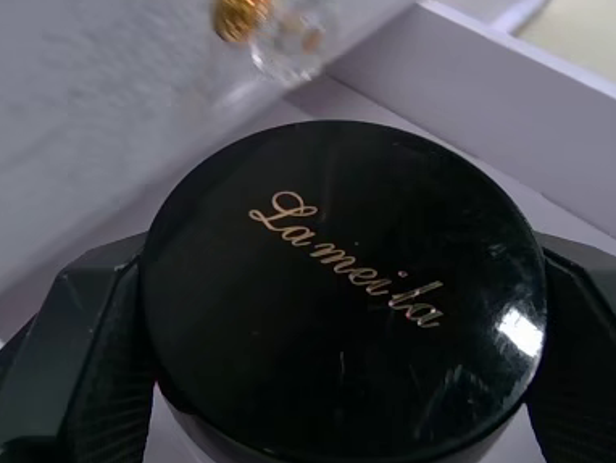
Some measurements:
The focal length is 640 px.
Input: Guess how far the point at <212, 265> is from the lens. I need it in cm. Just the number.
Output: 7.9
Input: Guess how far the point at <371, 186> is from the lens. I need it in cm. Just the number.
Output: 8.6
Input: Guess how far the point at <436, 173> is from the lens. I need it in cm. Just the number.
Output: 8.8
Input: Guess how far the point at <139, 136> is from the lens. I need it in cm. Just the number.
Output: 9.9
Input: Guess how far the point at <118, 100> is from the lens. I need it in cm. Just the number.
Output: 9.2
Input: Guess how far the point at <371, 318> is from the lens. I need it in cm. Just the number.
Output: 7.5
